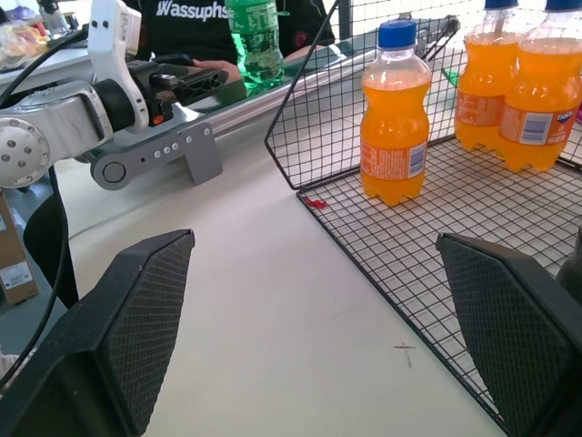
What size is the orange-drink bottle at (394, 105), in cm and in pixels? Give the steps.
Actual size ≈ 15.8 cm
Endpoints: (390, 205), (399, 20)
Apparent size = √((399 − 390)² + (205 − 20)²) = 185 px
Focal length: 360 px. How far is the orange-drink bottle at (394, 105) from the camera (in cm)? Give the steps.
Distance = focal length × actual size / apparent size = 360 × 15.8 / 185 = 30.7 cm
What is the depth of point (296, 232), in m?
0.34
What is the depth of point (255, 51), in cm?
47.7
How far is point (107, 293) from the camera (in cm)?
6.6
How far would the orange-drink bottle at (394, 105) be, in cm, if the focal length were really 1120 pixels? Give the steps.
Distance = focal length × actual size / apparent size = 1120 × 15.8 / 185 = 95.7 cm
